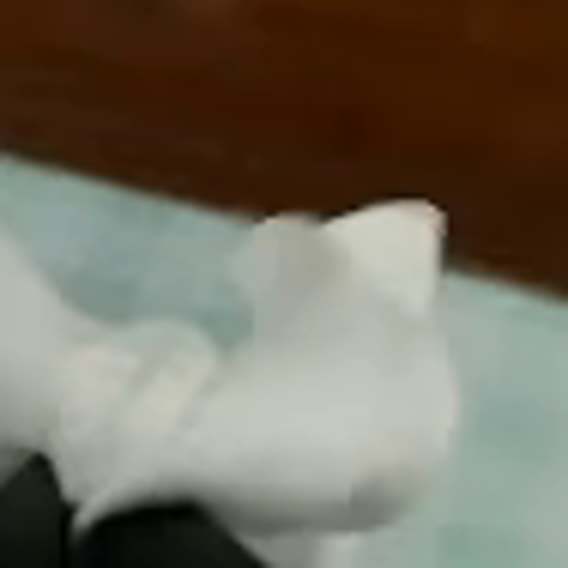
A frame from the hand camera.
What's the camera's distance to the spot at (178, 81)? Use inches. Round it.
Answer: Close to 25 inches.
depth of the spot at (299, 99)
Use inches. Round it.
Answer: Roughly 25 inches.
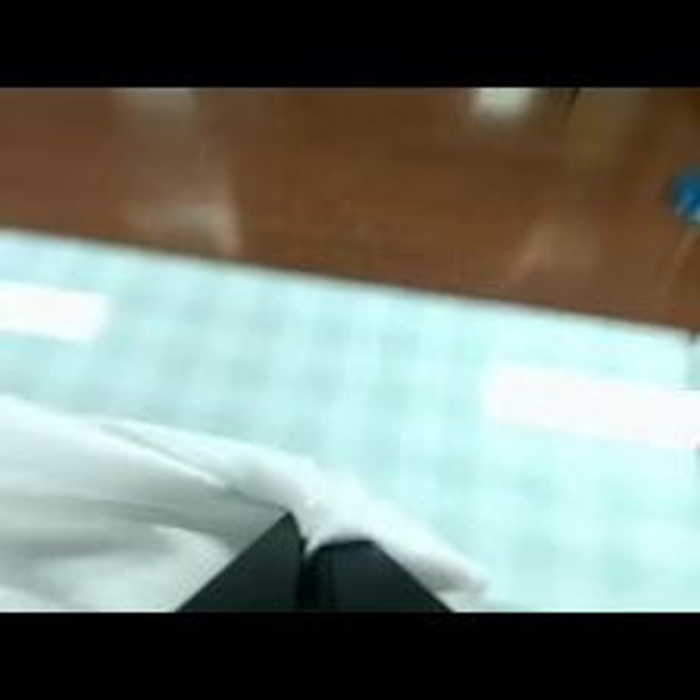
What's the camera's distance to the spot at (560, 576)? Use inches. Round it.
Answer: Close to 25 inches.
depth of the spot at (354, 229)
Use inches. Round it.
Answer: Roughly 36 inches.
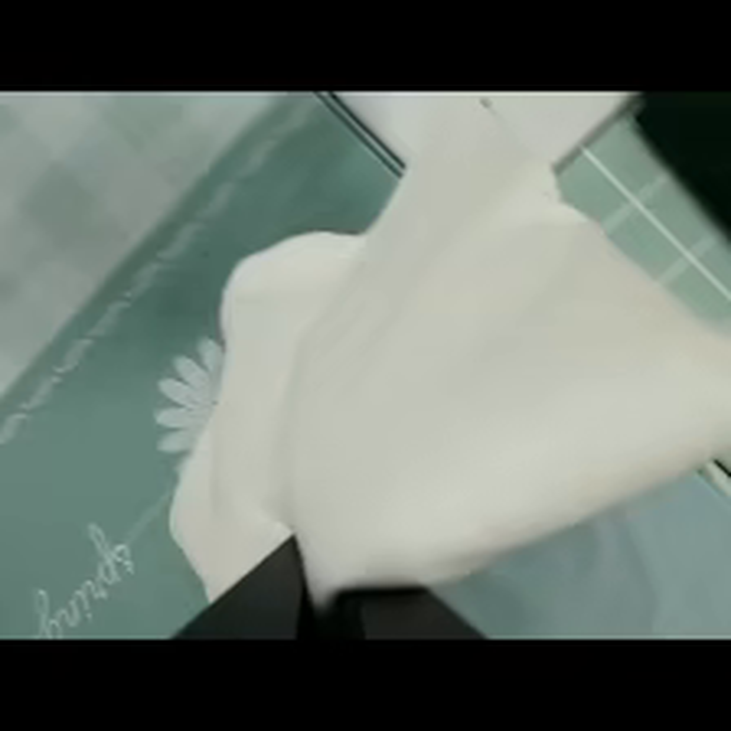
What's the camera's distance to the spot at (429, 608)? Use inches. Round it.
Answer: Close to 6 inches.
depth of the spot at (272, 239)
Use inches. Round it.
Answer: Roughly 20 inches.
